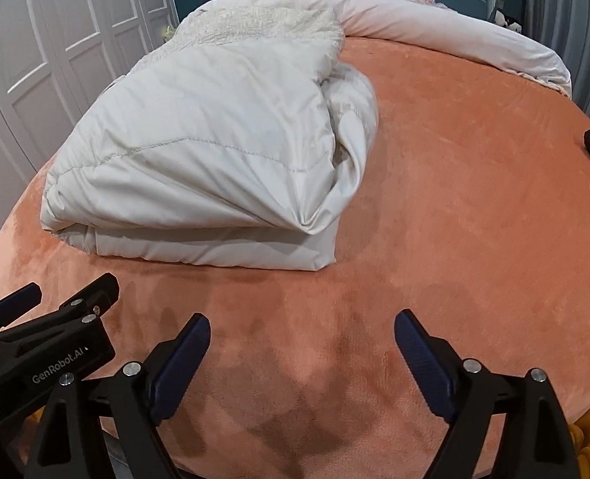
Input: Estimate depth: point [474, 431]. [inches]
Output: 1.5
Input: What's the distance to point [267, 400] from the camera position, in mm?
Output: 133
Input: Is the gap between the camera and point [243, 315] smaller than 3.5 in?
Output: no
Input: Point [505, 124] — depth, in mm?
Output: 306
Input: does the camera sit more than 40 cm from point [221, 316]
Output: no
